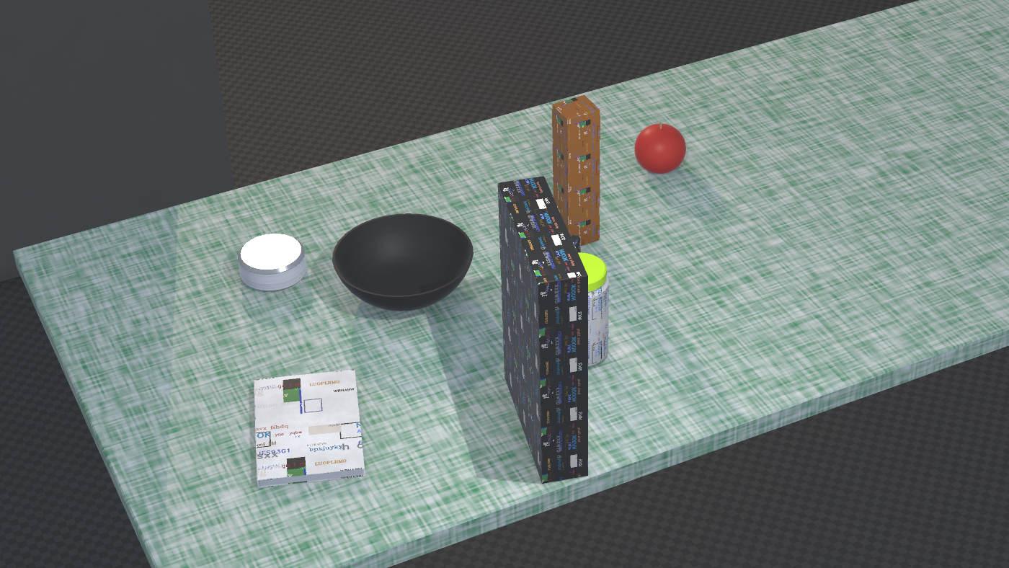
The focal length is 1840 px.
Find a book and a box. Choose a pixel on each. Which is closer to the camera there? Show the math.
Book: at (308, 429), depth ≈ 209.3 cm
Box: at (577, 166), depth ≈ 230.3 cm
Comparison: 209.3 < 230.3
Closer to the camera: book
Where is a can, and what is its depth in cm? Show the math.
Position in the image: (272, 262)
Edges: (239, 266), (305, 258)
Span in pixels = sqrt((305 - 239)^2 + (266 - 258)^2) = 66 px
Physical span ≈ 8.3 cm
Distance = focal length * physical span / span in pixels = 1840 * 8.3 / 66 = 231.4 cm
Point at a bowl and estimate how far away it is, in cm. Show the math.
Position in the image: (403, 260)
Edges: (333, 262), (470, 262)
Span in pixels = 470 - 333 = 137 px
Physical span ≈ 17.2 cm
Distance = focal length * physical span / span in pixels = 1840 * 17.2 / 137 = 231.0 cm
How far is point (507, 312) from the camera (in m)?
2.077
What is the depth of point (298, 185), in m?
2.511
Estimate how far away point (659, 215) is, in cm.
243.1
